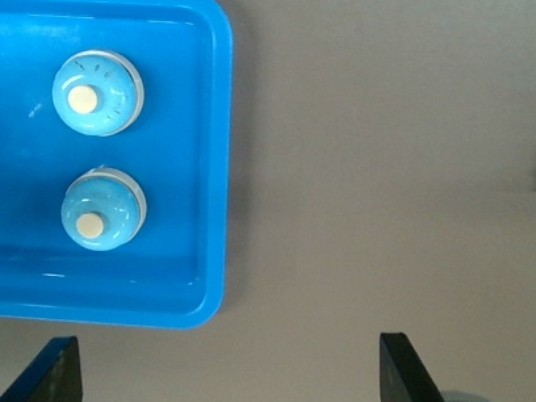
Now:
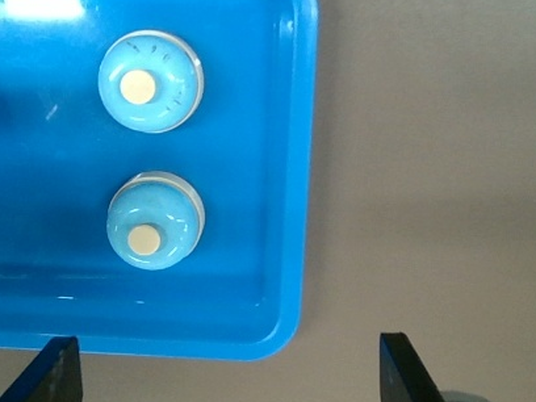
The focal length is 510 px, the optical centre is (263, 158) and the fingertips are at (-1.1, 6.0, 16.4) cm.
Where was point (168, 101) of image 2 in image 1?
[109, 111]
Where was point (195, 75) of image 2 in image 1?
[134, 88]
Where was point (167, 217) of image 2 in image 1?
[110, 207]
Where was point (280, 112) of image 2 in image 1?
[205, 120]
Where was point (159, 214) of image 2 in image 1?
[103, 204]
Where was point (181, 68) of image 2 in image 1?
[121, 83]
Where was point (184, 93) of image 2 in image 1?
[123, 104]
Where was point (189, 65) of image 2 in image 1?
[129, 79]
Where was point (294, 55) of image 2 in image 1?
[214, 73]
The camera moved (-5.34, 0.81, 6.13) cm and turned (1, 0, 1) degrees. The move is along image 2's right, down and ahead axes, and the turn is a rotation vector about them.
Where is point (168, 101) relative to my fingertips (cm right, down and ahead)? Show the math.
In image 1: (109, 111)
Lens distortion: small
With the camera's turn undone = (109, 111) rotated by (-1, 0, -1) degrees = (108, 123)
Parallax in x = 108 - 168 = -60 px
Pixels from centre = 108 - 263 = -155 px
Depth = (focal length * move right - pixels from centre * move ahead) / parallax = (510 * (-5.34) - (-155) * 6.13) / (-60) = (-2723.4 - (-950.15)) / (-60) = -1773.25 / (-60) = 29.6 cm
Right of the camera = (x - centre x) * depth / focal length = (168 - 263) * 29.6 / 510 = -5.5 cm
Down from the camera = (y - centre y) * depth / focal length = (101 - 158) * 29.6 / 510 = -3.3 cm
Offset = (right, down, depth) - fingertips = (-5.5, -3.3, 29.6) - (-1.1, 6.0, 16.4) = (-4.4, -9.3, 13.2) cm
Would the fingertips close on that exact spot? no
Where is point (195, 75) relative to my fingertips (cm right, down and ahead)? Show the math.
In image 1: (134, 88)
Lens distortion: small
With the camera's turn undone = (134, 88) rotated by (-1, 0, -1) degrees = (133, 99)
Parallax in x = 133 - 195 = -62 px
Pixels from centre = 133 - 263 = -130 px
Depth = (focal length * move right - pixels from centre * move ahead) / parallax = (510 * (-5.34) - (-130) * 6.13) / (-62) = (-2723.4 - (-796.9)) / (-62) = -1926.5 / (-62) = 31.1 cm
Right of the camera = (x - centre x) * depth / focal length = (195 - 263) * 31.1 / 510 = -4.1 cm
Down from the camera = (y - centre y) * depth / focal length = (75 - 158) * 31.1 / 510 = -5.1 cm
Offset = (right, down, depth) - fingertips = (-4.1, -5.1, 31.1) - (-1.1, 6.0, 16.4) = (-3.0, -11.1, 14.7) cm
Would the fingertips close on that exact spot? no
